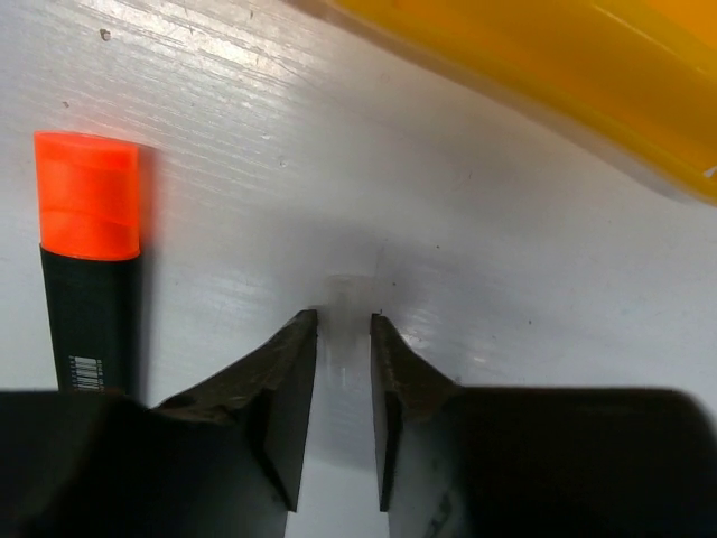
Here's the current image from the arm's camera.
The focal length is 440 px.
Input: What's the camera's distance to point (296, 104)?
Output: ~12.6 centimeters
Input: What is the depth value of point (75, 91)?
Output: ~12.2 centimeters
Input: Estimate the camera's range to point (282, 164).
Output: ~13.2 centimeters
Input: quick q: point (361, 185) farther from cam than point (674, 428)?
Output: Yes
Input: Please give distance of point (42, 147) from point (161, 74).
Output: ~3.7 centimeters
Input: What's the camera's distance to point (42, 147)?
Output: ~11.5 centimeters
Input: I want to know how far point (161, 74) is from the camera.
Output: ~12.2 centimeters
